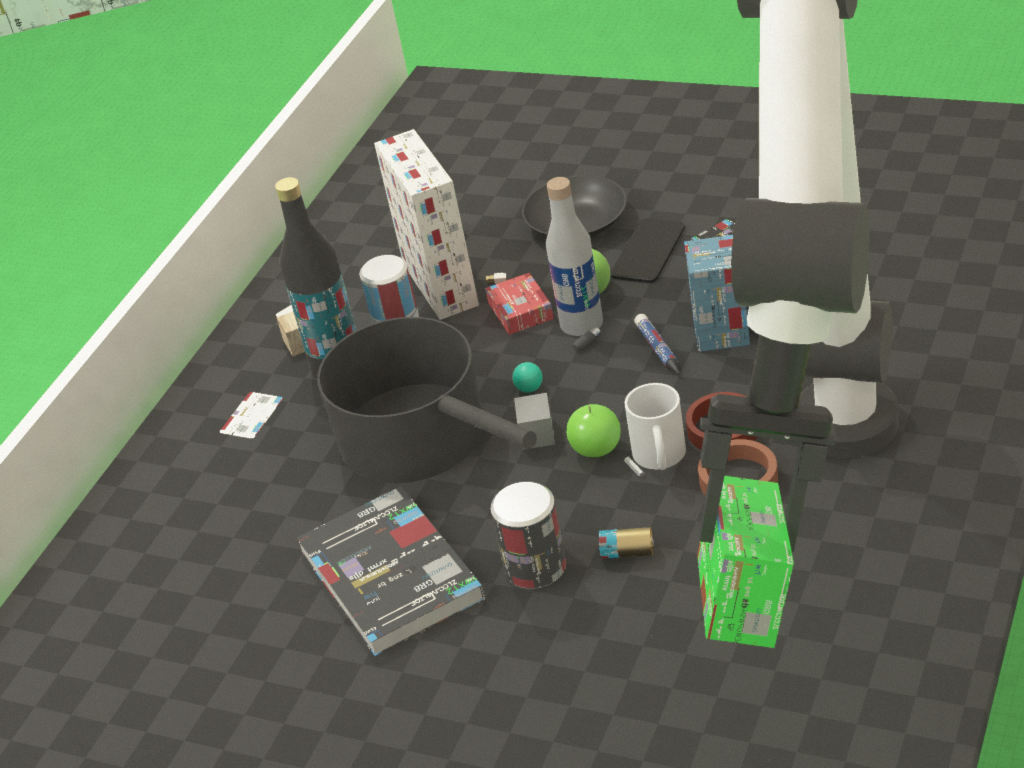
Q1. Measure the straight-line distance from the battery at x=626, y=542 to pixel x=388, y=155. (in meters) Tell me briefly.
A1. 0.71 metres

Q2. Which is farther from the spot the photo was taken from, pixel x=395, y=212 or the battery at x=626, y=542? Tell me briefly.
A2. My answer is pixel x=395, y=212.

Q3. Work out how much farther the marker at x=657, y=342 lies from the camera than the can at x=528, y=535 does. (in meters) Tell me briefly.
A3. That's about 0.35 metres.

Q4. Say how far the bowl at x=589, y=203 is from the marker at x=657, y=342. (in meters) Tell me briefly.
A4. Around 0.38 metres.

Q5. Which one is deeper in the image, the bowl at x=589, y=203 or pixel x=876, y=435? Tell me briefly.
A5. The bowl at x=589, y=203, by depth.

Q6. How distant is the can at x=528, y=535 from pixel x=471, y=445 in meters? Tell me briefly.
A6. Roughly 0.29 metres.

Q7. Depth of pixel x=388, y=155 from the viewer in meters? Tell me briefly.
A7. The camera is 2.54 metres from pixel x=388, y=155.

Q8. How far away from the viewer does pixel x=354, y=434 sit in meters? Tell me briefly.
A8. About 2.30 metres from the camera.

